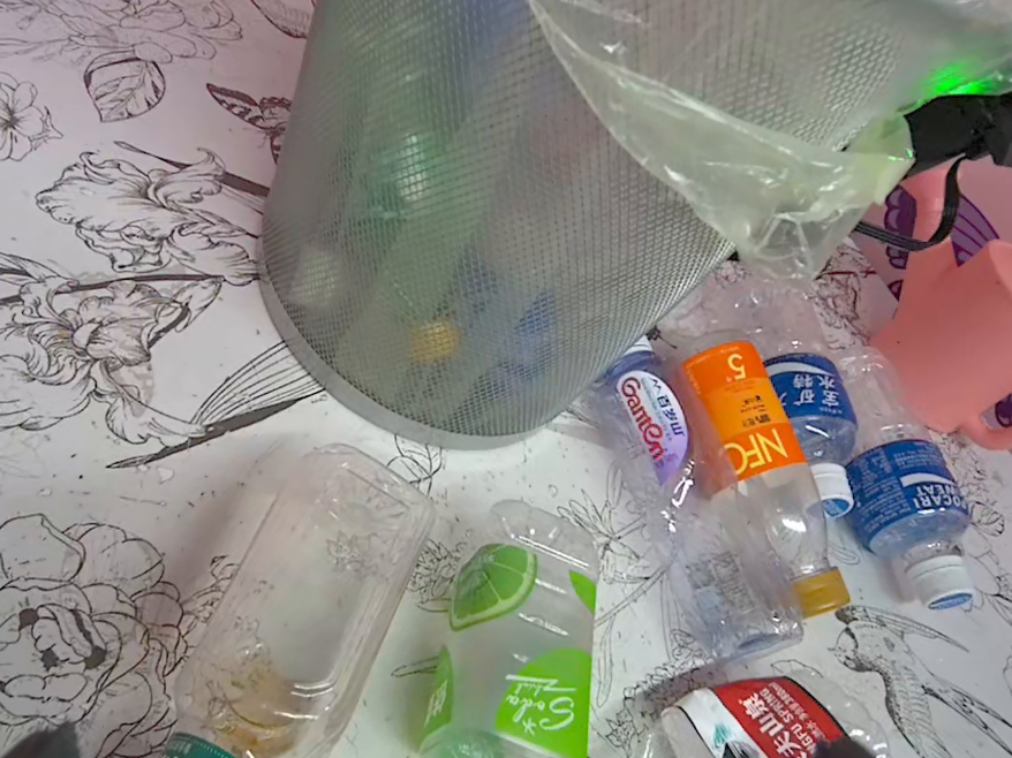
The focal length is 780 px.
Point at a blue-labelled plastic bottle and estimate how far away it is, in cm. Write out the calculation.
Position in the image: (911, 510)
Edge pixels: (854, 506), (944, 462)
Apparent size = √((944 - 854)² + (506 - 462)²) = 100 px
Actual size ≈ 6.0 cm
Depth = focal length × actual size / apparent size = 780 × 6.0 / 100 = 46.8 cm
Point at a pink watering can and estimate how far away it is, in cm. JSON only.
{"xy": [995, 323], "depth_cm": 57.6}
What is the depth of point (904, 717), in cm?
44.7
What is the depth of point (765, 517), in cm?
42.2
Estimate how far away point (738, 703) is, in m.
0.37
